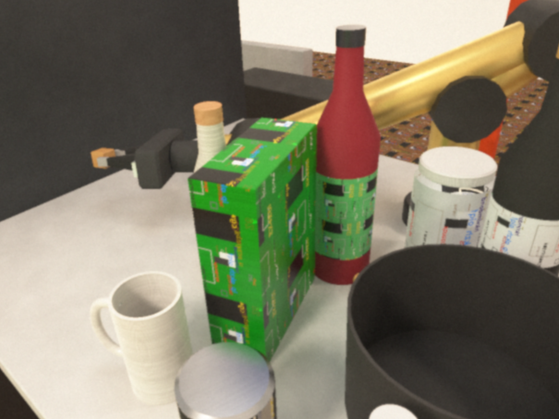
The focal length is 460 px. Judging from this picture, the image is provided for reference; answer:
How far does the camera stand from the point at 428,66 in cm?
57.4

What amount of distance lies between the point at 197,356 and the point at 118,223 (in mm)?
430

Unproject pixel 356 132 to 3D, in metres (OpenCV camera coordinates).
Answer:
(0.080, -0.081, 0.487)

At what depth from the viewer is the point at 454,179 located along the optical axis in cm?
50.8

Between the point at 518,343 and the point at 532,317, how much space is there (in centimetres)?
3.8

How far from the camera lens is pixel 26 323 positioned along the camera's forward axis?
536 millimetres

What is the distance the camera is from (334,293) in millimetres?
572

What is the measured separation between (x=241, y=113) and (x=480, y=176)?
0.71m

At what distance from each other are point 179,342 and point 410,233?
1.034 feet

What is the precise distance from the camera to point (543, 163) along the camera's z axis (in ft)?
1.35

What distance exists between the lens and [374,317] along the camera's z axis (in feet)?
1.56

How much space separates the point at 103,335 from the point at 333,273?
27.8 cm

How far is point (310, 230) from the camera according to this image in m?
0.54

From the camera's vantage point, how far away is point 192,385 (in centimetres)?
32.8

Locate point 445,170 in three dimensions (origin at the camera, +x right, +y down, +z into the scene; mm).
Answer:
(182, -43, 517)

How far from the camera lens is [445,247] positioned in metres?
0.46

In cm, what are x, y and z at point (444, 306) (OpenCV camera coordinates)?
(17.3, 10.2, 49.5)

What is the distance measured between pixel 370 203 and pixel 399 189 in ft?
0.90
